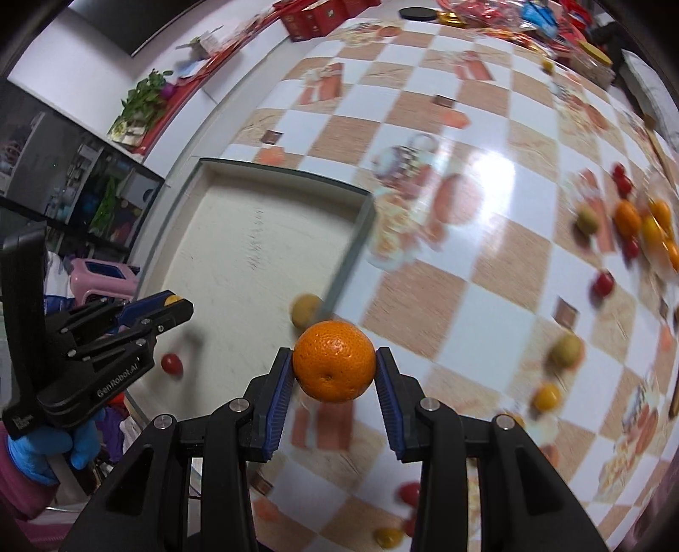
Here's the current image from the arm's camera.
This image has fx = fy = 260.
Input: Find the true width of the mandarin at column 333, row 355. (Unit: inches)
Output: 1.4 inches
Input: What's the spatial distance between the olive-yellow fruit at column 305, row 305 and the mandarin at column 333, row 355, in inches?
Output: 3.5 inches
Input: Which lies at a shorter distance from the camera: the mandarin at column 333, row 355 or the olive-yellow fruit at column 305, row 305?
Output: the mandarin
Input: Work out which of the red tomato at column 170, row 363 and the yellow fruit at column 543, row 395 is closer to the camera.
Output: the yellow fruit
